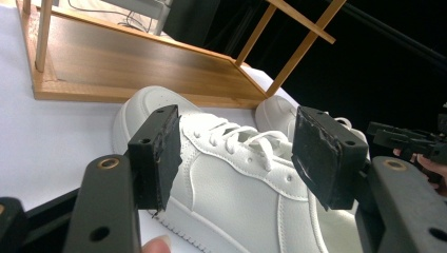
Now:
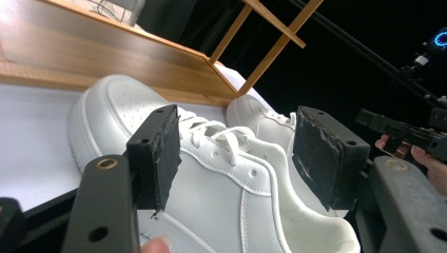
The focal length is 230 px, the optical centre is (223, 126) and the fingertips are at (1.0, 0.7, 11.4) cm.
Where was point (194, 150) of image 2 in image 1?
[229, 156]
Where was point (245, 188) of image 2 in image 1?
[281, 193]
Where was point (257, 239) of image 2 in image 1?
[295, 244]
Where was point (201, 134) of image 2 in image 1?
[235, 140]
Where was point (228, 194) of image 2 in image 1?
[264, 199]
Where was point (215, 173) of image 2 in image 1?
[250, 178]
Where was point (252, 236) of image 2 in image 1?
[290, 241]
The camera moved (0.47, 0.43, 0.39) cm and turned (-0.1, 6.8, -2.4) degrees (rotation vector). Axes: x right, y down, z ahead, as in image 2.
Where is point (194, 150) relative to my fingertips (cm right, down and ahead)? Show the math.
Match in image 1: (229, 156)
Lens distortion: small
Without the rotation = (229, 156) rotated by (0.1, -6.8, 2.4) degrees = (200, 155)
Parallax in x = 200 - 194 = 6 px, too small to triangulate
Depth ≈ 16.5 cm
Right of the camera = (x - centre x) · depth / focal length = (194 - 223) · 16.5 / 230 = -2.1 cm
Down from the camera = (y - centre y) · depth / focal length = (150 - 126) · 16.5 / 230 = 1.7 cm
Offset = (right, down, depth) - fingertips = (-2.1, 1.7, 16.5) - (1.0, 0.7, 11.4) = (-3.1, 1.0, 5.1) cm
Between the fingers? no
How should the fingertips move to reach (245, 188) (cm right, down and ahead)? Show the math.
Match in image 1: (281, 193)
Lens distortion: small
Without the rotation = (281, 193) rotated by (0.1, -6.8, 2.4) degrees = (250, 193)
Parallax in x = 250 - 245 = 5 px, too small to triangulate
Depth ≈ 15.2 cm
Right of the camera = (x - centre x) · depth / focal length = (245 - 223) · 15.2 / 230 = 1.5 cm
Down from the camera = (y - centre y) · depth / focal length = (188 - 126) · 15.2 / 230 = 4.1 cm
Offset = (right, down, depth) - fingertips = (1.5, 4.1, 15.2) - (1.0, 0.7, 11.4) = (0.5, 3.4, 3.8) cm
Between the fingers? no
